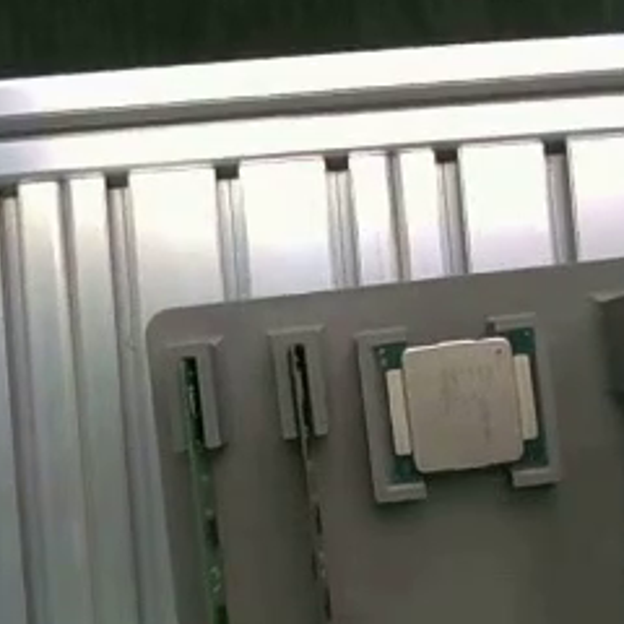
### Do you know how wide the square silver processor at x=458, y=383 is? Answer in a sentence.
The square silver processor at x=458, y=383 is roughly 3.8 centimeters across.

